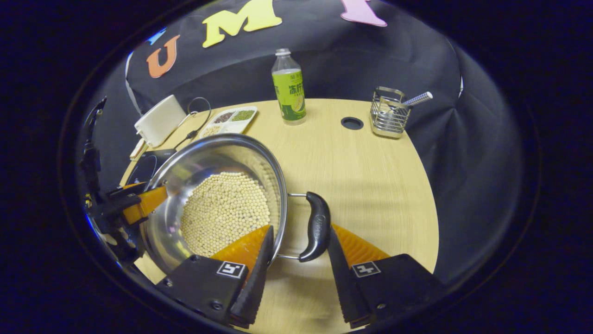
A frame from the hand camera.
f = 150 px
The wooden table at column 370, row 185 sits 222 mm from the camera.
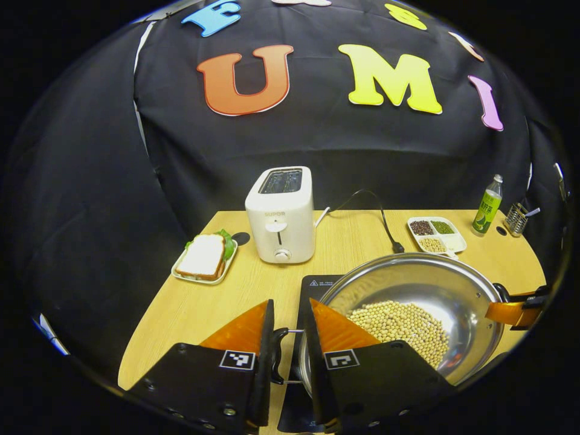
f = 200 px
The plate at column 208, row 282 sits 328 mm from the camera.
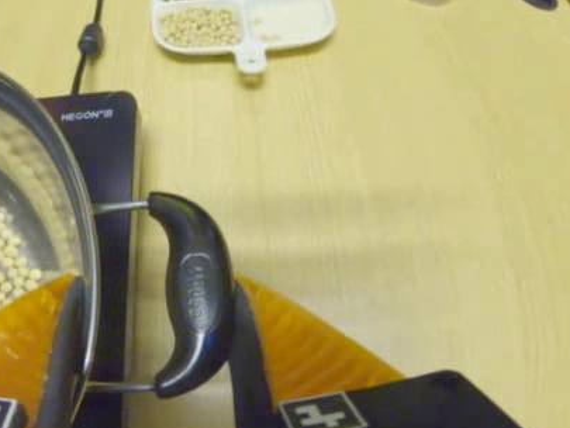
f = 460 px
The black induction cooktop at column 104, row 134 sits 249 mm from the camera.
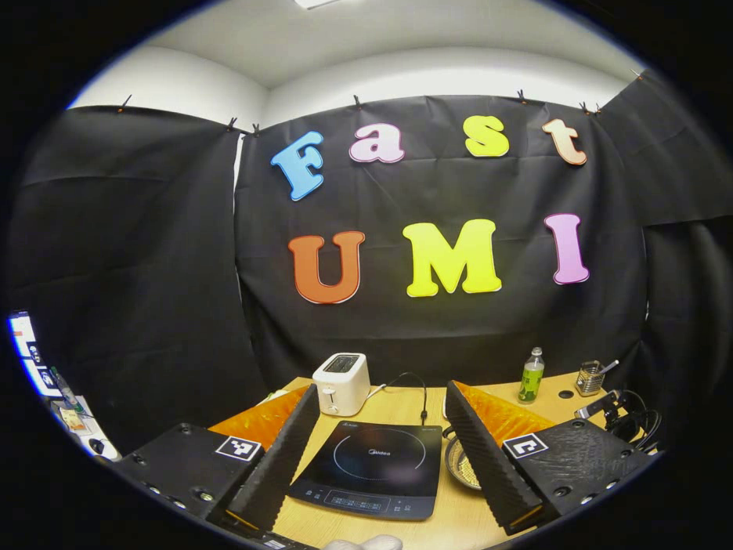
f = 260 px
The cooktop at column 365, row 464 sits 367 mm from the camera.
